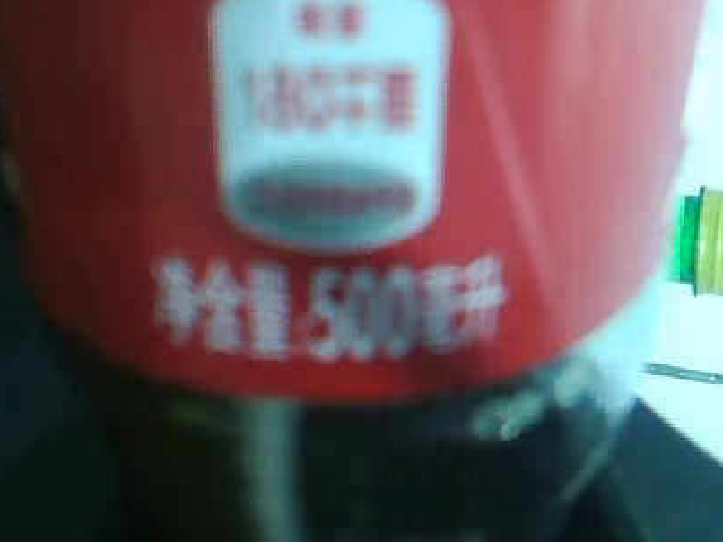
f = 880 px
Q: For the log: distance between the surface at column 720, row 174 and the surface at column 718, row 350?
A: Estimated: 3.2 inches.
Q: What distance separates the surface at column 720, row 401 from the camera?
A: Somewhere near 16.3 inches.
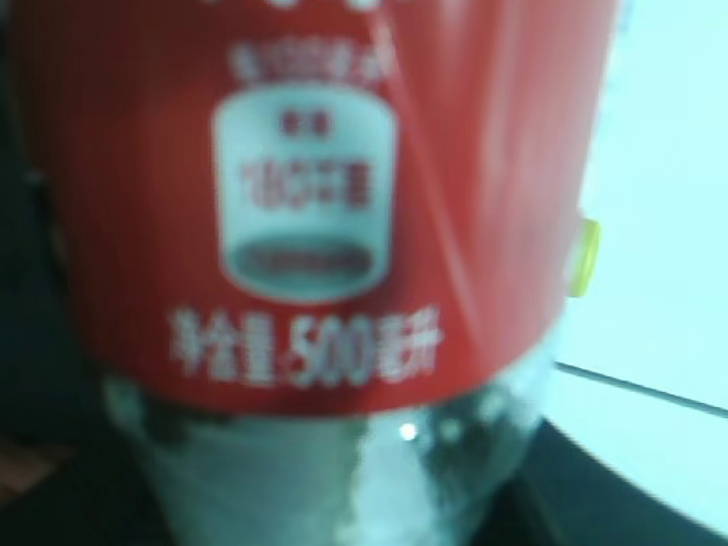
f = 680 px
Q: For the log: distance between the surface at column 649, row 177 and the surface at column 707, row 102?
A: Estimated: 1.9 inches.
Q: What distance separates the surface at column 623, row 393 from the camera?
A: Somewhere near 16.1 inches.
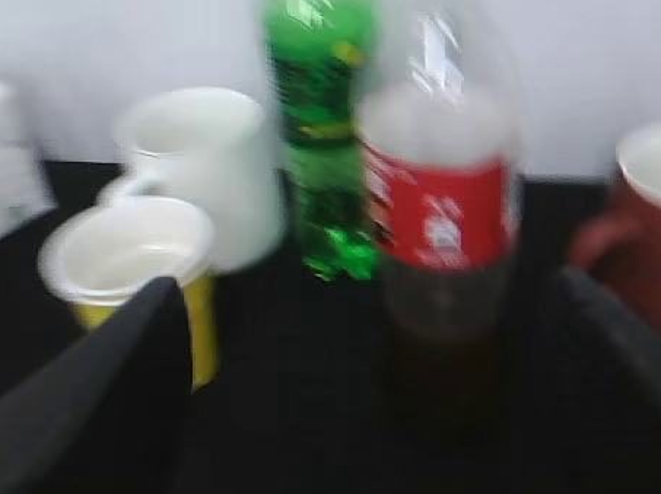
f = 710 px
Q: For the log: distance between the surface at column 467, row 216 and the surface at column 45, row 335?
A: Estimated: 12.3 inches.
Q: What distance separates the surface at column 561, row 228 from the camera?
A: Somewhere near 19.8 inches.
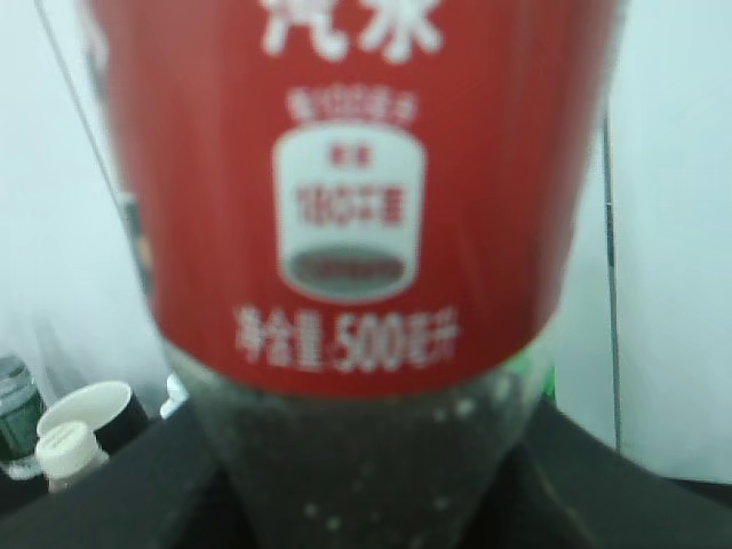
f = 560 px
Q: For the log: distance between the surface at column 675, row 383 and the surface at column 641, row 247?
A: Estimated: 5.0 inches.
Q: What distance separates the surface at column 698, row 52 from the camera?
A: Somewhere near 14.0 inches.
